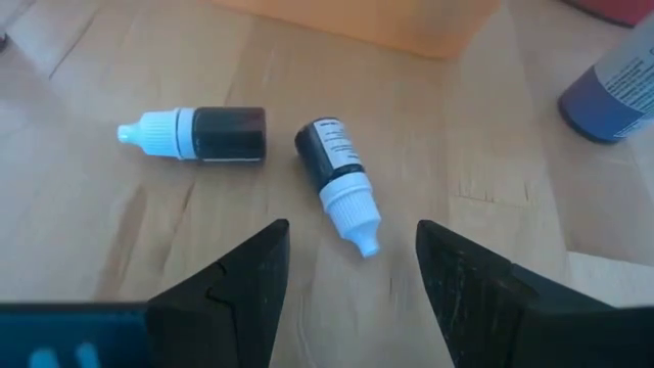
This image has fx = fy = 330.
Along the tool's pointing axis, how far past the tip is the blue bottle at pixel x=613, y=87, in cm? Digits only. 4.7
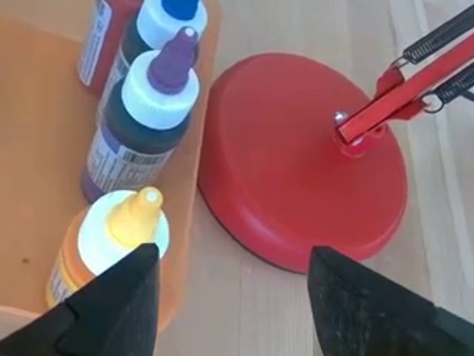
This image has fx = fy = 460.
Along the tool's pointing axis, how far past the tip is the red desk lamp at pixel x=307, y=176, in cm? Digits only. 16.4
